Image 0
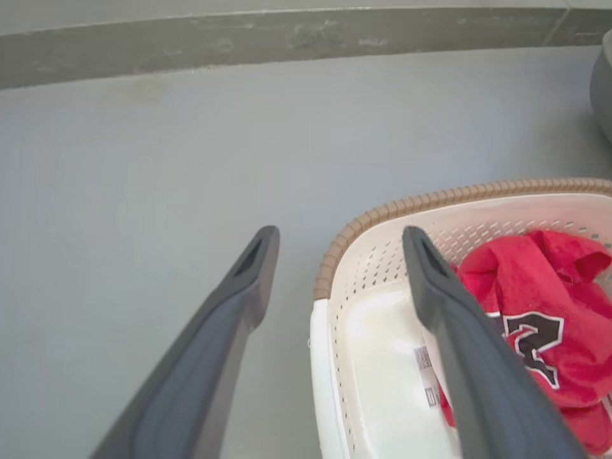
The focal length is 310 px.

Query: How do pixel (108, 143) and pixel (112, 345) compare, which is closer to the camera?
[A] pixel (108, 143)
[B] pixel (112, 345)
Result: B
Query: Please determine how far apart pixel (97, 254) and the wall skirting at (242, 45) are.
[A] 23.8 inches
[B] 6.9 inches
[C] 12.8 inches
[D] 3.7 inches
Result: C
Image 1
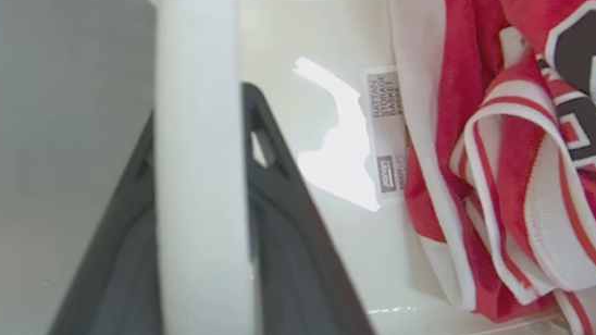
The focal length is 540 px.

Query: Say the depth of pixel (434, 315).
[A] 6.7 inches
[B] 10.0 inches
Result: B
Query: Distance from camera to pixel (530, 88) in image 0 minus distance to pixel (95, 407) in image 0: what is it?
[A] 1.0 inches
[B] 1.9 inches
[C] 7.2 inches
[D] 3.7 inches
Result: C
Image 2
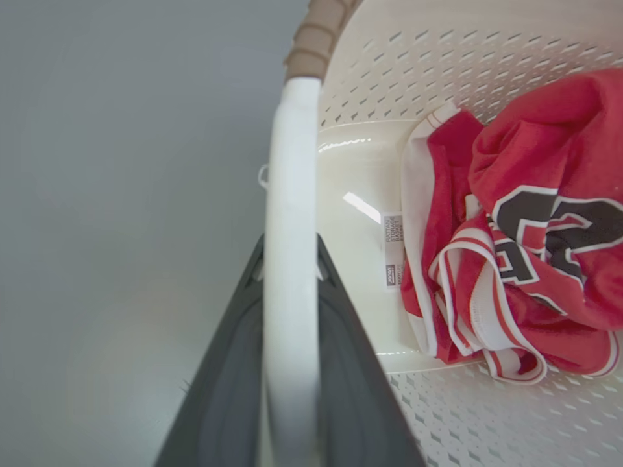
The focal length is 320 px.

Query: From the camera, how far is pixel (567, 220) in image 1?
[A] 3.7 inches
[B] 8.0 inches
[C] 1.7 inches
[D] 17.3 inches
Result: B
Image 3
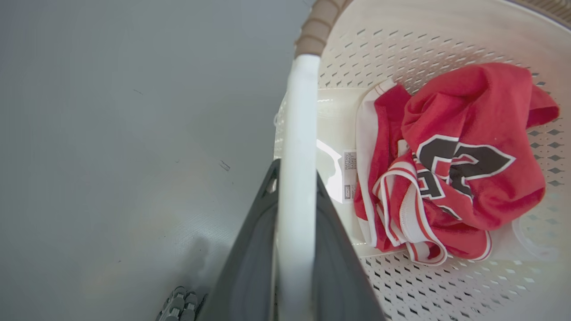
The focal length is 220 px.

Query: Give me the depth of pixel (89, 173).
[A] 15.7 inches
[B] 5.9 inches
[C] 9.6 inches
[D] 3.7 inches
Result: C
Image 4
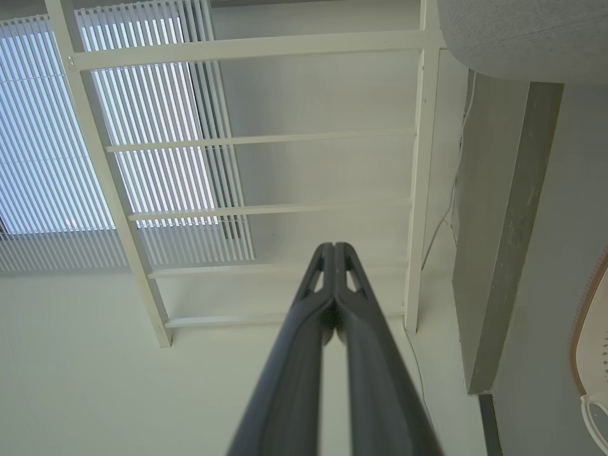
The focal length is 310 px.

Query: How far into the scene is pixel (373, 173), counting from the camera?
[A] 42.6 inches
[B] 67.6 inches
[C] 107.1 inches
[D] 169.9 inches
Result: A
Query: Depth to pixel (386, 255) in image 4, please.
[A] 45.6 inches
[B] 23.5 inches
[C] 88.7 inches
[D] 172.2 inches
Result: A
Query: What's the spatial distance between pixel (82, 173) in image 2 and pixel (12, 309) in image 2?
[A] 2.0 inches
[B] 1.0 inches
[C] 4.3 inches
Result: C
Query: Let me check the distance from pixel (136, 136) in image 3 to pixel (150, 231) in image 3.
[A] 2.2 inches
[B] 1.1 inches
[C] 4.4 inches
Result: C
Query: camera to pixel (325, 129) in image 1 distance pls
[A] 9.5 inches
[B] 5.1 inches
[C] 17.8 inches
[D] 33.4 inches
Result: A
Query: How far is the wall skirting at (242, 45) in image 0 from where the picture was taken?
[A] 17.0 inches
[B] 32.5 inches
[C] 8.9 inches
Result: A
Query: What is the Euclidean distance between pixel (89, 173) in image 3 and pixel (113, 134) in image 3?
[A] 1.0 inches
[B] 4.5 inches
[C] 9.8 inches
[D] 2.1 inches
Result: D
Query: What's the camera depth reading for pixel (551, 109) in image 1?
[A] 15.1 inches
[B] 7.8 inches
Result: B
